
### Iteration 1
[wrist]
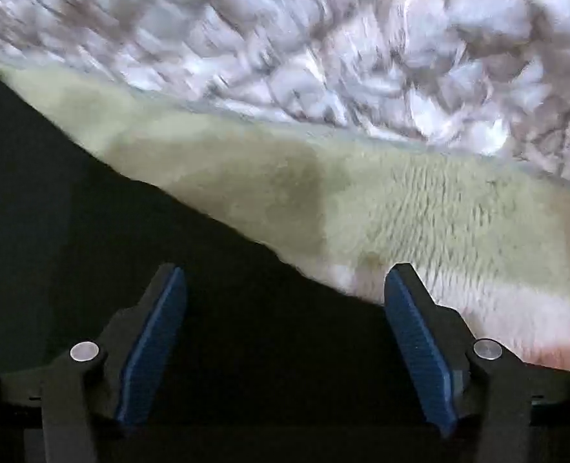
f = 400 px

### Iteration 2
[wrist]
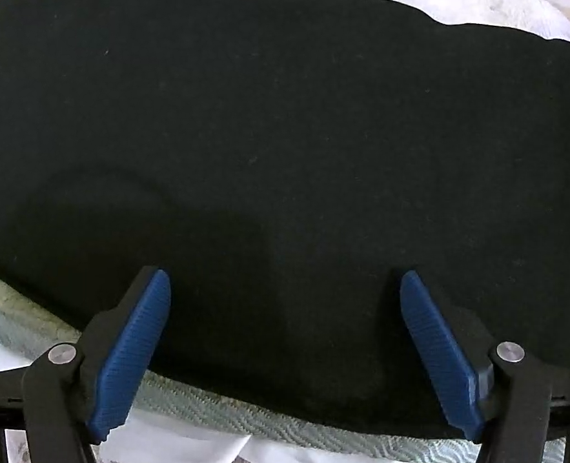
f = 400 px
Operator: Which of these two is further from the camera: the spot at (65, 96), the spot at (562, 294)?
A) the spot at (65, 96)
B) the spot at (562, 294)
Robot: A
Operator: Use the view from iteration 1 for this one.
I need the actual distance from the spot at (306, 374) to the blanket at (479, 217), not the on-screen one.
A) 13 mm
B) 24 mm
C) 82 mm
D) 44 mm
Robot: C
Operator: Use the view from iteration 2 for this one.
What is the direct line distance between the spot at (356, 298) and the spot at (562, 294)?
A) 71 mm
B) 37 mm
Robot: A
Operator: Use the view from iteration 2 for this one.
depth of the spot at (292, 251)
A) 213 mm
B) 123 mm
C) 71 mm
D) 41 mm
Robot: B
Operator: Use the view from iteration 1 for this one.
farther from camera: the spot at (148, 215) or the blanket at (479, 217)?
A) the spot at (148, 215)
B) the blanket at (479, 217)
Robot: A
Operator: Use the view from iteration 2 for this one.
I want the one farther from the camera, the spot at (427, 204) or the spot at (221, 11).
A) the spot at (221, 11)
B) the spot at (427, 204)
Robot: A
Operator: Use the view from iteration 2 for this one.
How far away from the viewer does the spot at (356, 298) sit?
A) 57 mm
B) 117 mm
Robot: B
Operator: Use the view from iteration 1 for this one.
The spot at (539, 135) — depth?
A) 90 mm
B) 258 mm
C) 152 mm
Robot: C
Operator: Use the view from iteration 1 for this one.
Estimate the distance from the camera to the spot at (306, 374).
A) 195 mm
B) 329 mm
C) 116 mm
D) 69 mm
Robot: C
